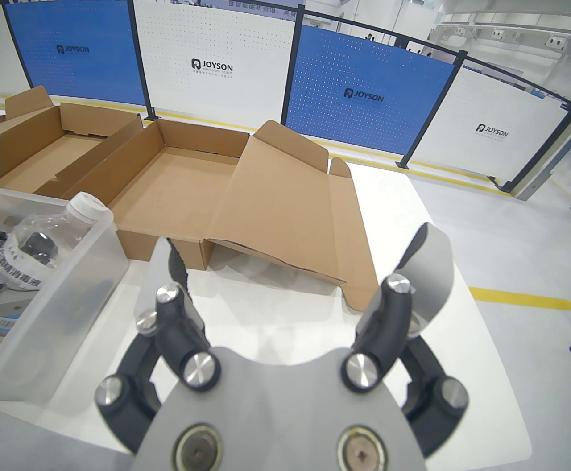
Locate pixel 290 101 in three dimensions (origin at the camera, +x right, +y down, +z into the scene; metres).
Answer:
(0.068, -1.299, 2.177)

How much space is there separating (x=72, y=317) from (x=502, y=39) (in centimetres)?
391.5

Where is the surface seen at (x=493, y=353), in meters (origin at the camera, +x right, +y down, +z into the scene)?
(0.302, 0.183, 0.284)

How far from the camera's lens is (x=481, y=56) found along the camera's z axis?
2.266 meters

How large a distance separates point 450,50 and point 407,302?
2.708m

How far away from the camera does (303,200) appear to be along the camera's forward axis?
406mm

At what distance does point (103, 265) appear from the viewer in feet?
0.794

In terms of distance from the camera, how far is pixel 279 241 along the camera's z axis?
12.10 inches

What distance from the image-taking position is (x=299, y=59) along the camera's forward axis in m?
1.912

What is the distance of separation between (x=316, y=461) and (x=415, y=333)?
5.7 centimetres

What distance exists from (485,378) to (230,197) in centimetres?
43.2

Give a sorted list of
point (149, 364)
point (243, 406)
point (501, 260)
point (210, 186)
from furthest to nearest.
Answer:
1. point (501, 260)
2. point (210, 186)
3. point (149, 364)
4. point (243, 406)

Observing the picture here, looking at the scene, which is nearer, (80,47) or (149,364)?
(149,364)

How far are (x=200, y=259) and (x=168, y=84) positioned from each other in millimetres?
2650

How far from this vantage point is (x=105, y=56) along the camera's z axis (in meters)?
1.978

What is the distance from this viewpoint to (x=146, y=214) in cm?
36.0

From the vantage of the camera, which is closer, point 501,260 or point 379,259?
point 379,259

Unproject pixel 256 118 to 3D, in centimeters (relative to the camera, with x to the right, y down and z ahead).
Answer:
(-30.7, -120.2, 234.6)

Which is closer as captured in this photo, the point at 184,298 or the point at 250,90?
the point at 184,298

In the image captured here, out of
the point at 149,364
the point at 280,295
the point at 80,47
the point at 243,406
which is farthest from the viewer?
the point at 80,47

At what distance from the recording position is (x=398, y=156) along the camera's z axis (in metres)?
2.471

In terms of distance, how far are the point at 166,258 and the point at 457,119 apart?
9.454 feet

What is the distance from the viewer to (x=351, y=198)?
0.475m
